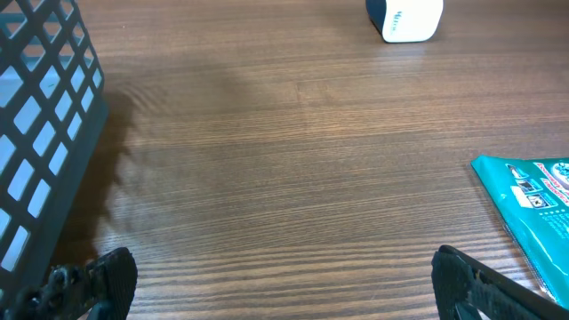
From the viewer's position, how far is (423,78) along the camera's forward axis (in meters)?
0.39

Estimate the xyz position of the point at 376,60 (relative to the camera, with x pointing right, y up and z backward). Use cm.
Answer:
(13.2, 14.5, -41.7)

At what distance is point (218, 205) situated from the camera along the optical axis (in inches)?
10.26

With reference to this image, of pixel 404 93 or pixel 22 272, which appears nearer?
pixel 22 272

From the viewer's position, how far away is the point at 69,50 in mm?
248

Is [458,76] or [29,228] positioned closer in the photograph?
[29,228]

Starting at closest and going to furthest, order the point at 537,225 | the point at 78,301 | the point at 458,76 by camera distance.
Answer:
the point at 78,301 → the point at 537,225 → the point at 458,76

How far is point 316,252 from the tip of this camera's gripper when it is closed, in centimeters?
14.9

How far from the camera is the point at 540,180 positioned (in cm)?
26.8

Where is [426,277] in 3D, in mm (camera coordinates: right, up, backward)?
(111, -92, -226)

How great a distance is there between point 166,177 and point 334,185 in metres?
0.16

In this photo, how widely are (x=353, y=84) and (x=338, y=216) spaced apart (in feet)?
0.65

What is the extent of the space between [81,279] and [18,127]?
7.24 inches

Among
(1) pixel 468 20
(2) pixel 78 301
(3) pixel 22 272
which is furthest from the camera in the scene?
(1) pixel 468 20

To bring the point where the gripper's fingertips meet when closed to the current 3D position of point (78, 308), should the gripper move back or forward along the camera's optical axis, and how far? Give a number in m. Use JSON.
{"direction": "back", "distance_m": 0.027}

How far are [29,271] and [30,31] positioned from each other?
0.526 ft

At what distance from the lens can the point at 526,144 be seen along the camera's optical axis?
32.1cm

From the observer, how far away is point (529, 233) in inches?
9.24

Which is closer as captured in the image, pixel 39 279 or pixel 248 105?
pixel 39 279

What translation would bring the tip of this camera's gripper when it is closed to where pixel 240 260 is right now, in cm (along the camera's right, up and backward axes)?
(-3.5, -4.6, -13.5)

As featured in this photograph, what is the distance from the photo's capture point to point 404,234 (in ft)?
0.82

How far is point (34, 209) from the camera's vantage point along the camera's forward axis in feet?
0.65

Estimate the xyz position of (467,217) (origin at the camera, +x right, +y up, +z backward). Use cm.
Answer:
(16.6, -5.1, -26.0)

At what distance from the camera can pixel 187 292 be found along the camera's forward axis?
21.3cm

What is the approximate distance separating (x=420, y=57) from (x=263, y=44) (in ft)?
0.77

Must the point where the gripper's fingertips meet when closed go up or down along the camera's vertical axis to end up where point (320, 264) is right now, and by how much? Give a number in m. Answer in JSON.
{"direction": "down", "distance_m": 0.049}
